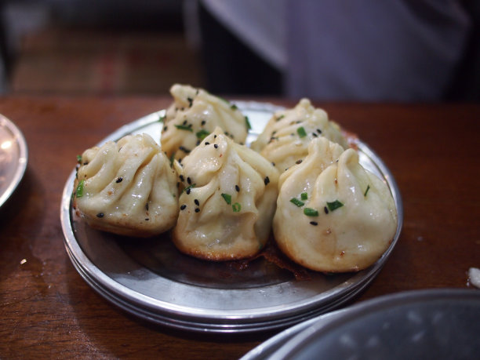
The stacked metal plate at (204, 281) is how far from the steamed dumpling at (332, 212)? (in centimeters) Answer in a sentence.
The estimated distance from the stacked metal plate at (204, 281) to the steamed dumpling at (332, 212) is 7.3 cm.

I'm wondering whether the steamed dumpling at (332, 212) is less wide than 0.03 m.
No

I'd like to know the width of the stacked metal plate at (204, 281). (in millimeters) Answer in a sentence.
Edge to edge, the stacked metal plate at (204, 281) spans 151 mm.

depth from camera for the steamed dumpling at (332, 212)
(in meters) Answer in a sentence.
Looking through the camera, the steamed dumpling at (332, 212) is about 0.331 m away.

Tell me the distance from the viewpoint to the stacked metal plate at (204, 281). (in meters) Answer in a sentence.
In this image, the depth of the stacked metal plate at (204, 281) is roughly 0.339 m.

